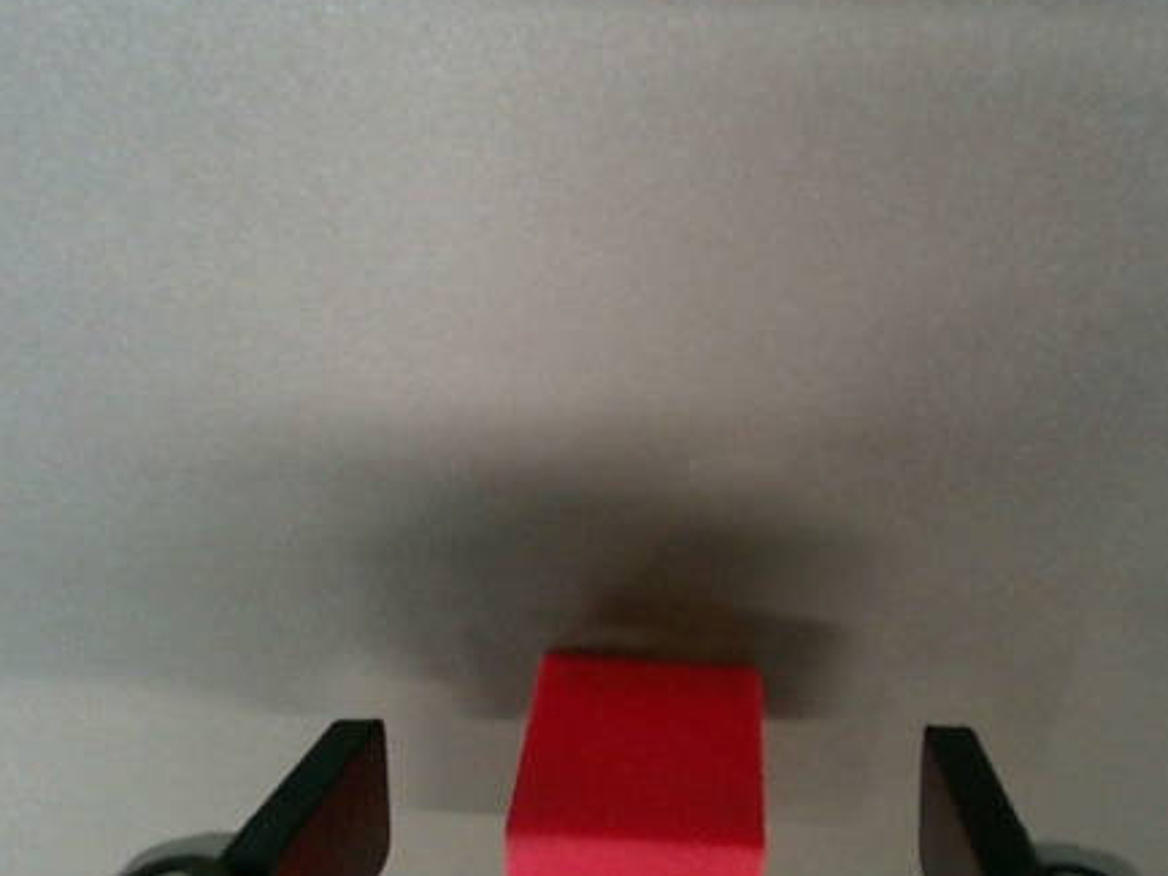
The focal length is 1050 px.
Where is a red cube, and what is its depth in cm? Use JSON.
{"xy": [636, 820], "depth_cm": 14.0}
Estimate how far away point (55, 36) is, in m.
0.12
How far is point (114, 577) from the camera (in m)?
0.16
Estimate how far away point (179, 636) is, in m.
0.17
